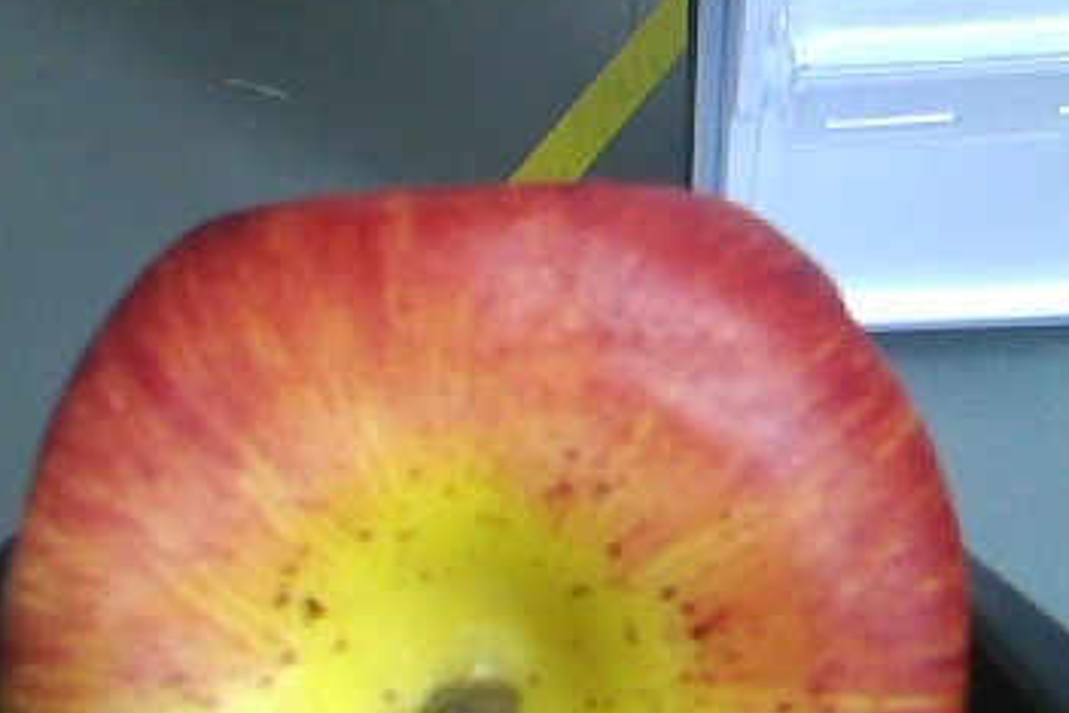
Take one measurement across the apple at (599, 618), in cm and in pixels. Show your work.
True size ≈ 6.2 cm
Edges: (4, 618), (966, 618)
Size in pixels = 966 - 4 = 962 px
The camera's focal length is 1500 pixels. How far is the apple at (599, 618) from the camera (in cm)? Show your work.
Distance from the camera = focal length × true size / size in pixels = 1500 × 6.2 / 962 = 9.7 cm
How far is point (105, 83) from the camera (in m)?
1.522
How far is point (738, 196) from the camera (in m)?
1.046
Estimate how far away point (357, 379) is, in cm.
10.6
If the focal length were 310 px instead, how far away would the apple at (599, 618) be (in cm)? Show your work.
Distance from the camera = focal length × true size / size in pixels = 310 × 6.2 / 962 = 2.0 cm
